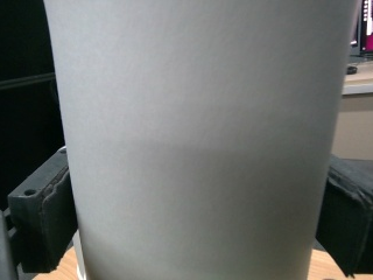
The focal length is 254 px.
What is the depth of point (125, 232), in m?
0.062
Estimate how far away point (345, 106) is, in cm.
126.2
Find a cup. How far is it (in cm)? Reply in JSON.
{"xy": [201, 140], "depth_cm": 5.1}
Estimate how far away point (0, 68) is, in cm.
118.6
